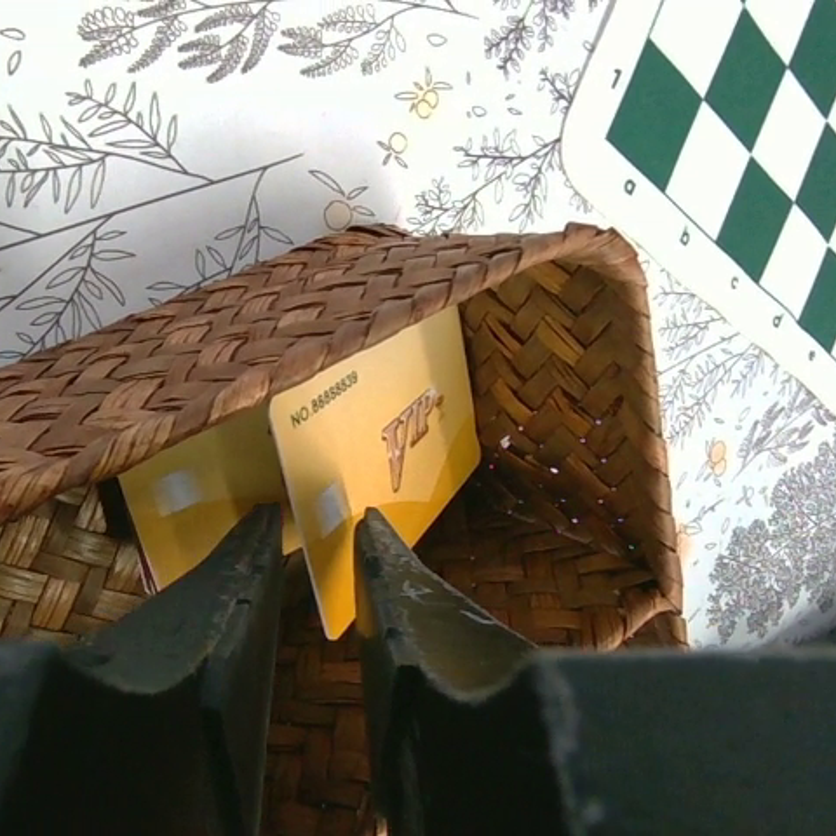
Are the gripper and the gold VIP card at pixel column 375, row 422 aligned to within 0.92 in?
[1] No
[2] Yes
[2] Yes
